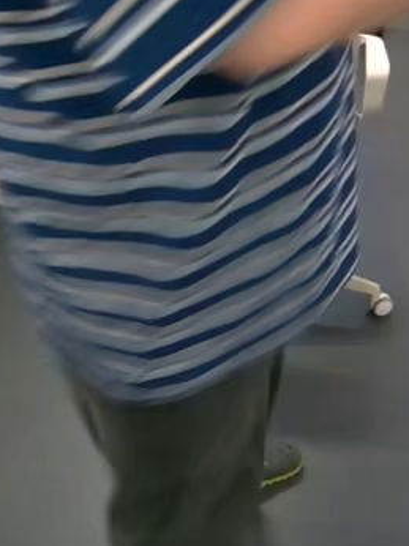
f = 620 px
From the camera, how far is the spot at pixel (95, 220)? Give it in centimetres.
approx. 45 cm
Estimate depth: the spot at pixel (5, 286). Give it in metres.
approx. 2.14 m
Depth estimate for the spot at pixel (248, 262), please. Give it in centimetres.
approx. 51 cm
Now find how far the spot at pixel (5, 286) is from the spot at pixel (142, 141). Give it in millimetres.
approx. 1846 mm
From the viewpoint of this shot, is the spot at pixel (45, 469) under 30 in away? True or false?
false
